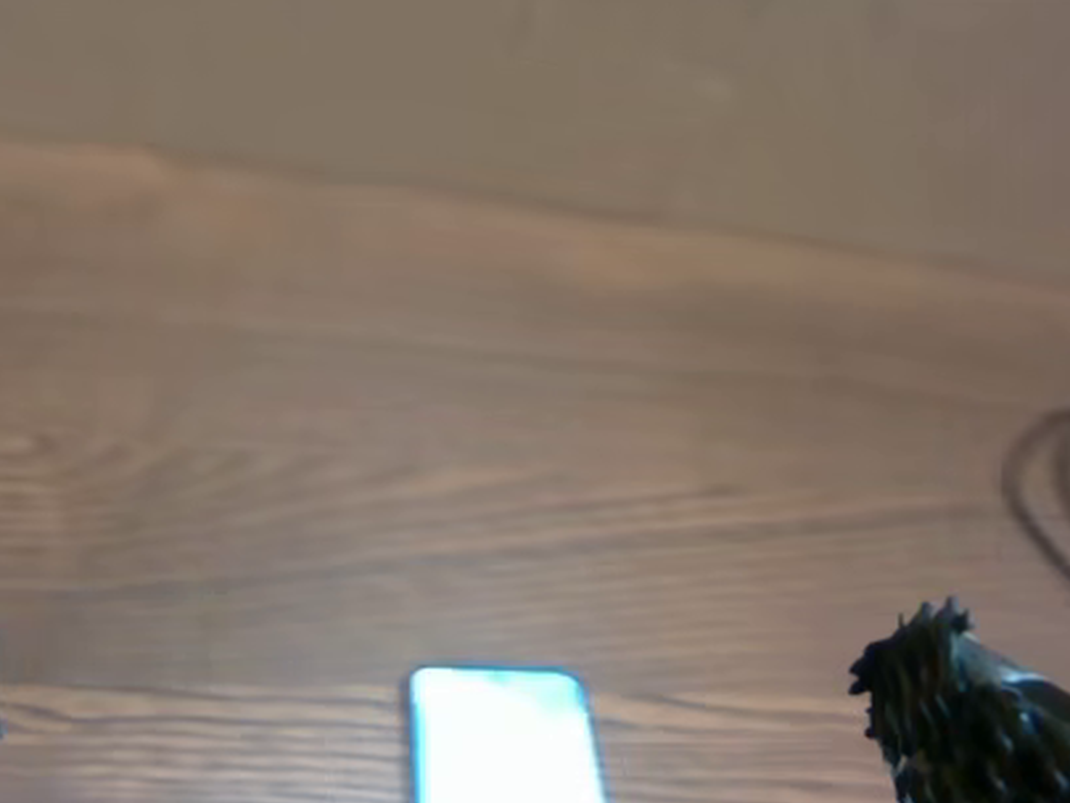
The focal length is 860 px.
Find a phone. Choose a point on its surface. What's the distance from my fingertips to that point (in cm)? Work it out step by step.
Where the fingertips would meet: pixel (402, 670), depth ≈ 9.5 cm
Phone: pixel (500, 719), depth ≈ 36.0 cm
Forward = object depth - fingertip depth = 36.0 - 9.5 = 26.5 cm
Right of the fingertips ≈ 3.8 cm
Down from the fingertips ≈ 11.5 cm
Distance = √(forward² + right² + down²) = √(26.5² + 3.8² + 11.5²) = 29.1 cm
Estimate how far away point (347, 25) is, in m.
0.544
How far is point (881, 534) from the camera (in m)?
0.483
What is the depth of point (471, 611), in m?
0.396
